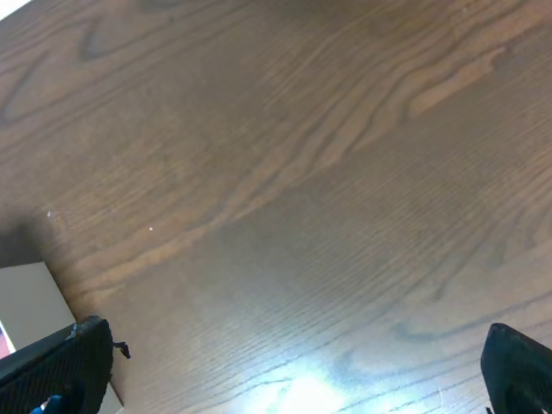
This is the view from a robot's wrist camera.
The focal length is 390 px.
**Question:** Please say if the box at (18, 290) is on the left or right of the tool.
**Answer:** Left

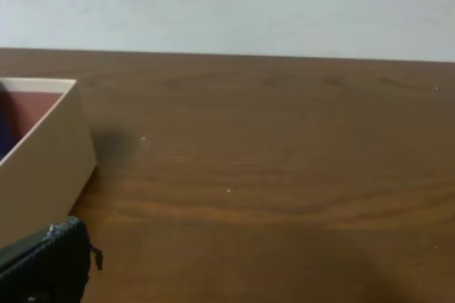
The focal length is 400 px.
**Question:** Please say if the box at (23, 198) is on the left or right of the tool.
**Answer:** Left

